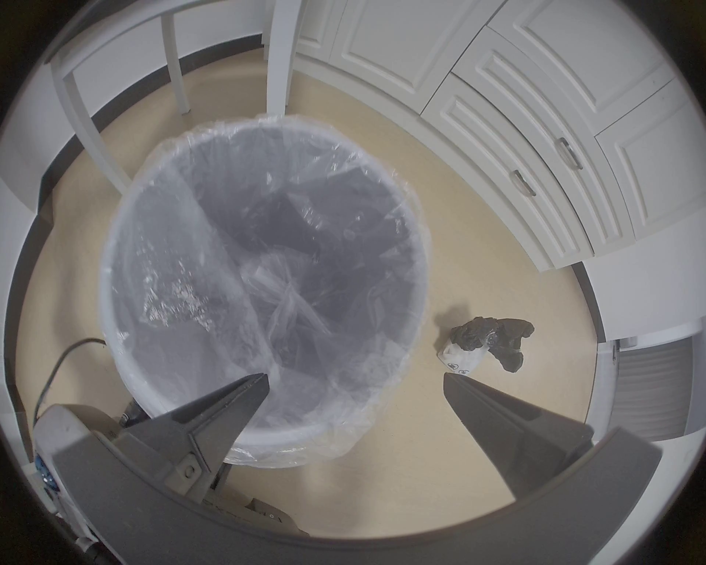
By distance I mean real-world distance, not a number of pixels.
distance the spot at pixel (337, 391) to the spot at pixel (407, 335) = 5.6 cm
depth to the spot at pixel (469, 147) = 47.7 cm
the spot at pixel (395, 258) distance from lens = 14.7 cm
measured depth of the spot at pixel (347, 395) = 10.2 cm
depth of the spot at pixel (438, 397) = 36.7 cm
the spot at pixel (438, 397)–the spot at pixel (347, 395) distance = 38.0 cm
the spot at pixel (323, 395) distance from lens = 10.7 cm
